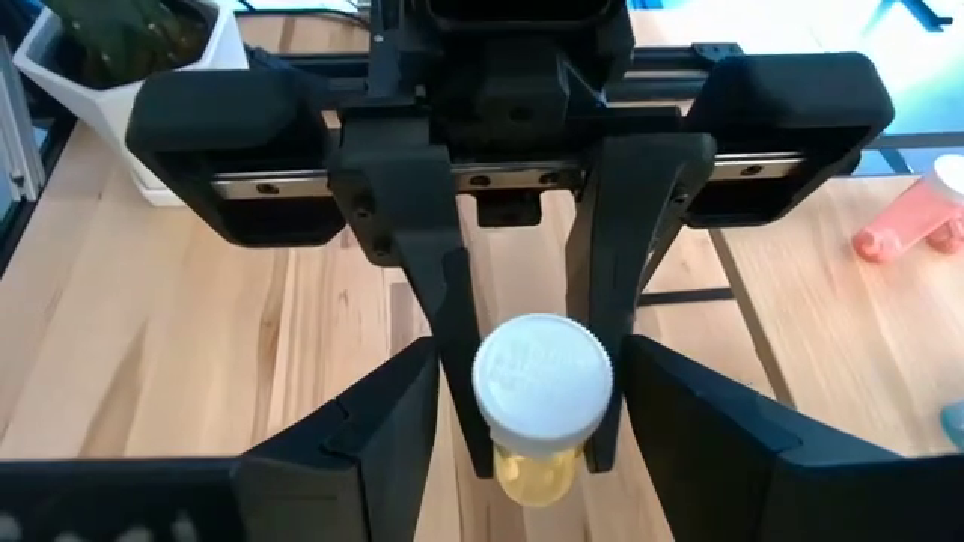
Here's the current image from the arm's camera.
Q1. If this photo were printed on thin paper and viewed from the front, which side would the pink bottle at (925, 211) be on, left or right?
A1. right

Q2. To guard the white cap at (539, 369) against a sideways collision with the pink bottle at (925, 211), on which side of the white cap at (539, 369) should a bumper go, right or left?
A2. right

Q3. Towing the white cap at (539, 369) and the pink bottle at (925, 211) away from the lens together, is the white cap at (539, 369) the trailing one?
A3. yes

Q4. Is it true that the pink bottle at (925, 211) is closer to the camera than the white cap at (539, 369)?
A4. no

